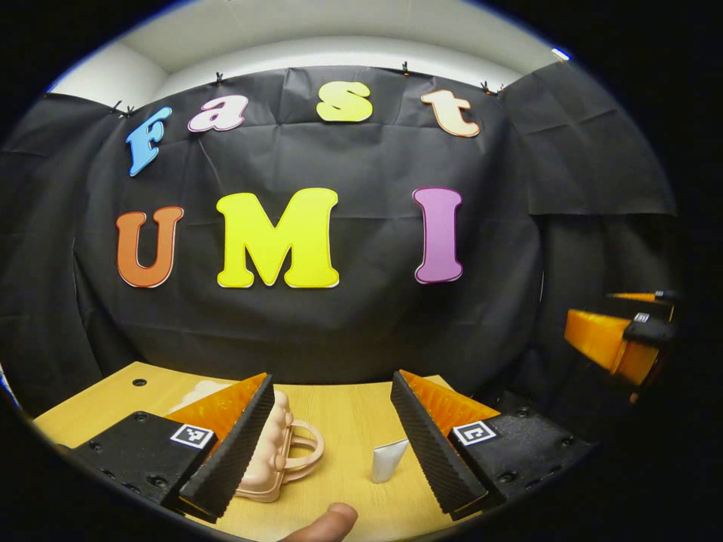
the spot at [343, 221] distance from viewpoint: 632 millimeters
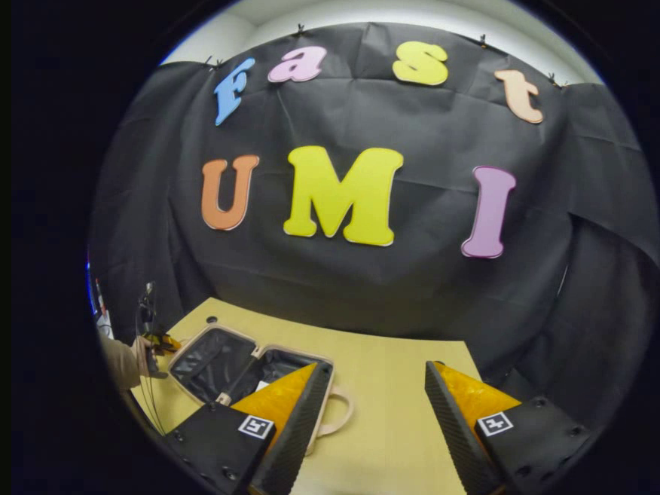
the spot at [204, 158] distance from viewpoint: 886 millimeters
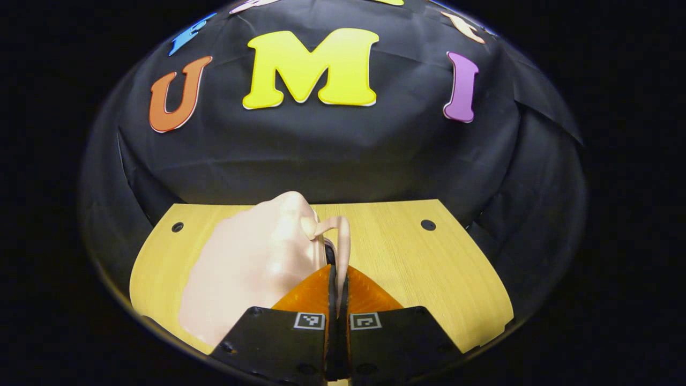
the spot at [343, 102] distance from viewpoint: 364 millimeters
